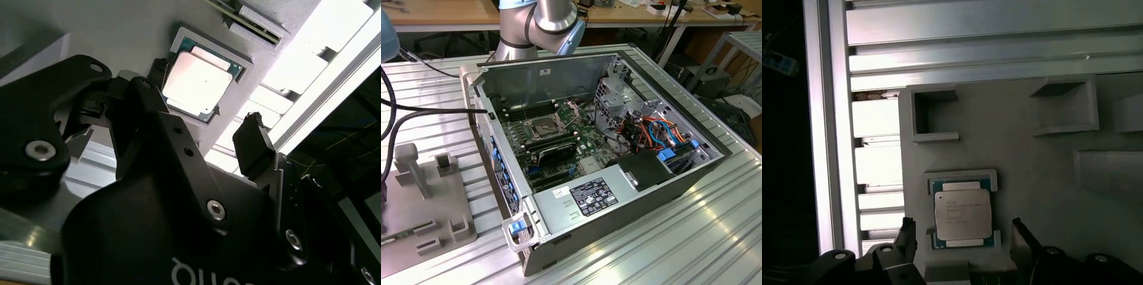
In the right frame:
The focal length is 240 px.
measured depth of the cpu near (962, 213) - 18.5 centimetres
distance from camera to the grey holder plate near (1019, 147) - 19.9 centimetres
greater camera distance (the shallow grey nest near (960, 178), the spot at pixel (801, 121)) - The spot at pixel (801, 121)
measured distance the cpu near (962, 213) to the shallow grey nest near (960, 178) - 2.6 centimetres
the spot at pixel (964, 247) z distance from camera - 18.8 centimetres
straight-line distance the grey holder plate near (1019, 147) to the spot at pixel (949, 75) - 8.5 centimetres
lens-to-spot at pixel (1129, 196) distance - 14.4 centimetres
distance camera to the spot at pixel (949, 75) - 20.8 centimetres
